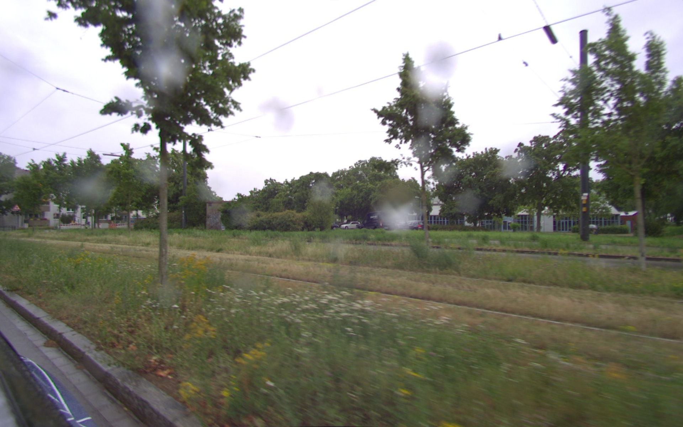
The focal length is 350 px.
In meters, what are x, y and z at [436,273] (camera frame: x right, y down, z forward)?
(2.74, 1.62, 9.69)

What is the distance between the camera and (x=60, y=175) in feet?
108

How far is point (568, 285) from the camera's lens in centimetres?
811

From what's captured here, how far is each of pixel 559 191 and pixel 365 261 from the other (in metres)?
27.1

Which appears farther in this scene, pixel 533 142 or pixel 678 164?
pixel 533 142

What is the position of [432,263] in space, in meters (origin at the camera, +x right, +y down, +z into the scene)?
(2.93, 1.51, 10.84)

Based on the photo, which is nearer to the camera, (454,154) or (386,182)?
(454,154)

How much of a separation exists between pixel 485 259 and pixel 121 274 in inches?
410

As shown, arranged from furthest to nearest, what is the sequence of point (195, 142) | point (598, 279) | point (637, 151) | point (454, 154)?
point (454, 154) > point (637, 151) > point (598, 279) > point (195, 142)

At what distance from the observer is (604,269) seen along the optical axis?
8.84 m

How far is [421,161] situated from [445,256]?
372 centimetres

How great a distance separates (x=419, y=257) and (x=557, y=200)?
1184 inches

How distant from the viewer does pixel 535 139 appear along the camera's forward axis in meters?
34.0

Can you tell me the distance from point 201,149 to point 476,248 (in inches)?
313

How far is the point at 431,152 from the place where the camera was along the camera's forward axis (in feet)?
42.5

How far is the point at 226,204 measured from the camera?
3661cm

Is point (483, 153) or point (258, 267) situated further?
point (483, 153)

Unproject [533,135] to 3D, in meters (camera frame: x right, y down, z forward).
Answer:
(19.02, -7.19, 34.24)

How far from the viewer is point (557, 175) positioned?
1360 inches

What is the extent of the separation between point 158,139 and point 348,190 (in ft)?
229

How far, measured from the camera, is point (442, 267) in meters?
10.5

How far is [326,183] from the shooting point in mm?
49012

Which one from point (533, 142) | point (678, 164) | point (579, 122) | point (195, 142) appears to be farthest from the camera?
point (533, 142)
